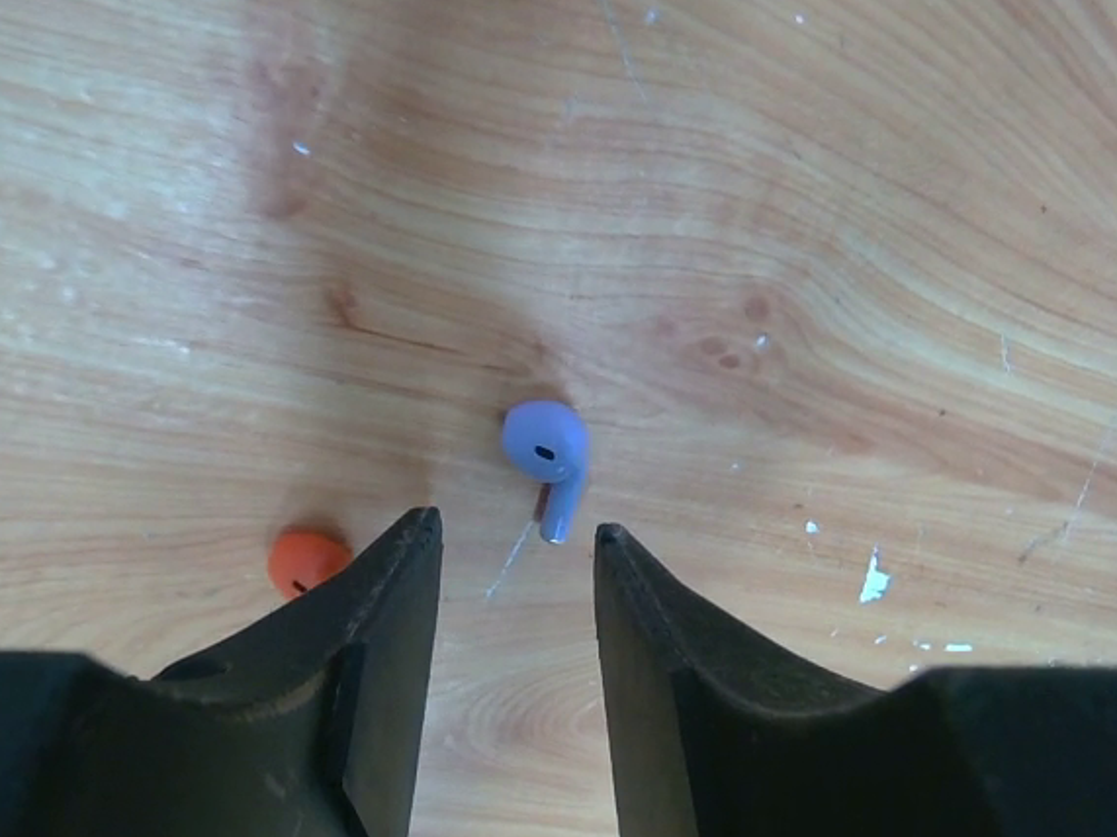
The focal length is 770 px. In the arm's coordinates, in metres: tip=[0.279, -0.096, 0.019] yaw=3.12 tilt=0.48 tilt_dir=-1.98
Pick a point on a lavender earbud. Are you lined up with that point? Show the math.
Lavender earbud: at (544, 433)
Where the gripper would land: (502, 507)
Offset right in the image ≈ 0.008 m
Offset up in the image ≈ 0.019 m
Image right, in the arm's axes = (cos(yaw), sin(yaw)) = (cos(3.12), sin(3.12)) = (-1.000, 0.022)
Image up, in the arm's axes = (-sin(yaw), cos(yaw)) = (-0.022, -1.000)
Move = offset right · image right + offset up · image up = 0.008 · (-1.000, 0.022) + 0.019 · (-0.022, -1.000) = (-0.008, -0.019) m
Goal = tip + move = (0.279, -0.096) + (-0.008, -0.019) = (0.271, -0.115) m
Length of the move = √((-0.008)² + (-0.019)²) = 0.021 m
Lined up (within 0.02 m)? 0.021 ≥ 0.02, so no
